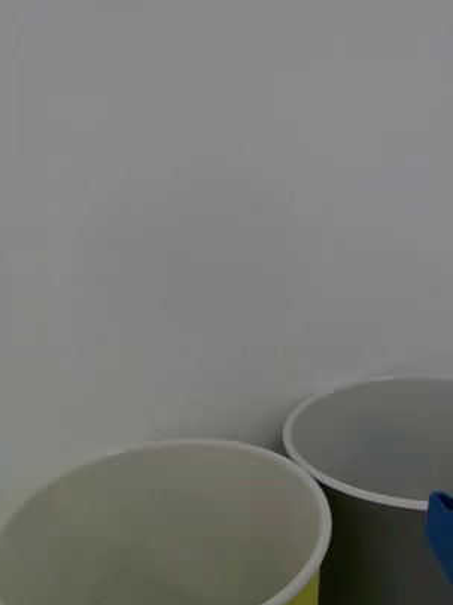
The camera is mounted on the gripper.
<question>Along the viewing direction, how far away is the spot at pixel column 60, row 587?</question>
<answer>388 mm.</answer>
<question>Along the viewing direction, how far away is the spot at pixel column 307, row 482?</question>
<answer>371 mm.</answer>
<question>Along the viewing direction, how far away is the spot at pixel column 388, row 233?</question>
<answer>503 mm.</answer>
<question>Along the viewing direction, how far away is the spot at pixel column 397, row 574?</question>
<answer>362 mm.</answer>
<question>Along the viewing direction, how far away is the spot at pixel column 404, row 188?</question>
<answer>501 mm.</answer>
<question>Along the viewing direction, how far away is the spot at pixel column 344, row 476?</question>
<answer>505 mm.</answer>
